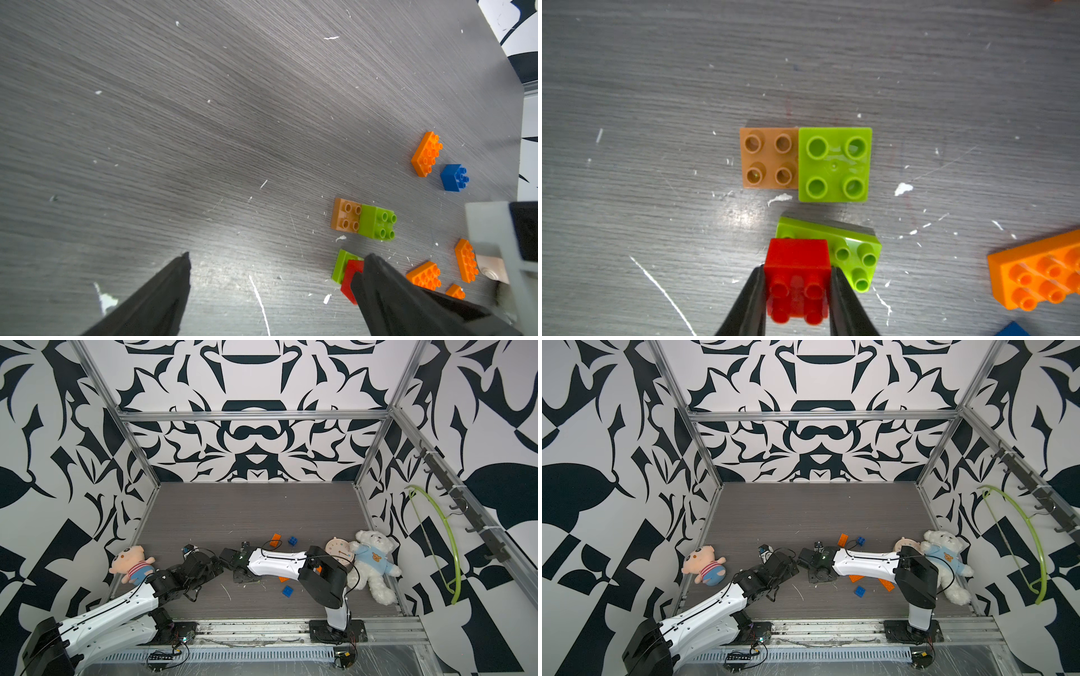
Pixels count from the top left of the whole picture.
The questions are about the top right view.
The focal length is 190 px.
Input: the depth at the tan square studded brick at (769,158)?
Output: About 10.0cm
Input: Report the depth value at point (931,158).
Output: About 10.8cm
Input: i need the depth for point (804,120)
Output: About 10.6cm
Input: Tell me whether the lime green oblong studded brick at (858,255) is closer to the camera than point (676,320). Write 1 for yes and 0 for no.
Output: 1
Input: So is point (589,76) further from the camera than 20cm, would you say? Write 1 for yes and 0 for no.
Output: 0
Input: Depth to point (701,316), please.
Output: About 13.3cm
